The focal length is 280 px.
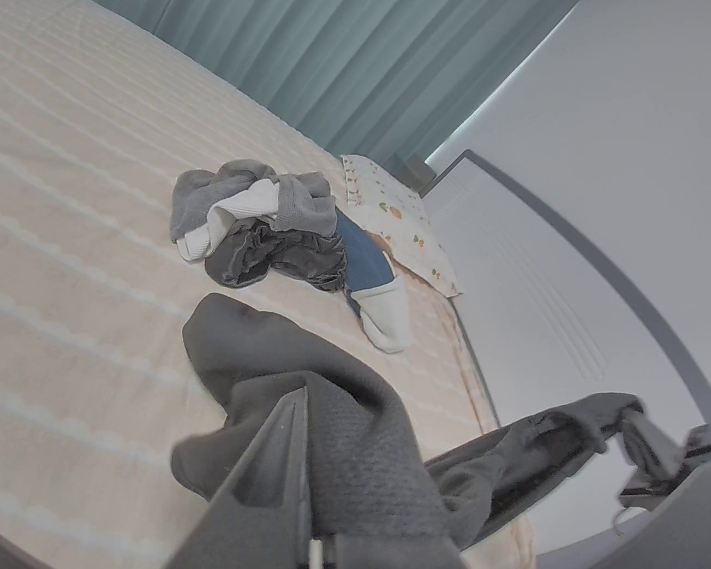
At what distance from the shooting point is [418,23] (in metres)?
1.089

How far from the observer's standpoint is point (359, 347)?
48.8 cm

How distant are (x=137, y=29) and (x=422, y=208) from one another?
149.2 centimetres

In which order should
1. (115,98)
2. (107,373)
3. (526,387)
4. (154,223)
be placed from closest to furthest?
(107,373) → (154,223) → (115,98) → (526,387)

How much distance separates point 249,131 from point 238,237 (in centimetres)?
57.8

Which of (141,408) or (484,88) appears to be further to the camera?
(484,88)

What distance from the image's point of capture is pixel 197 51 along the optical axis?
1.043 meters

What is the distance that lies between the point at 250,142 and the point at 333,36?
968 millimetres

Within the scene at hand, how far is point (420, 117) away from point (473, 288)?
3.670ft

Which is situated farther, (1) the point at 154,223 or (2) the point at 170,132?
(2) the point at 170,132

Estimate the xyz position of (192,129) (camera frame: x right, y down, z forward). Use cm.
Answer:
(-36.7, -35.3, 51.9)

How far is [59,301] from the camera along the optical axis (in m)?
0.179

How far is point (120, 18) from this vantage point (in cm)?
61.7

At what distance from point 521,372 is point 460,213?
66.8cm

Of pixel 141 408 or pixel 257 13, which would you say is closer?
pixel 141 408

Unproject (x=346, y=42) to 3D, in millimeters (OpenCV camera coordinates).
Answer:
(-5, -1214, 1133)

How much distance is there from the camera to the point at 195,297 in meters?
0.308

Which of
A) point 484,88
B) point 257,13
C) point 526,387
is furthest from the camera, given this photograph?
point 484,88

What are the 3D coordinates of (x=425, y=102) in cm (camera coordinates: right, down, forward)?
(42.7, -100.4, 139.9)

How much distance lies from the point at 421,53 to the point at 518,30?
24.11 inches

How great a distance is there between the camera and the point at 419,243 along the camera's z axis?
2.837 feet

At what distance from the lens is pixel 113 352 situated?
0.202 m

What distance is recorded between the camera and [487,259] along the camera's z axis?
0.896m
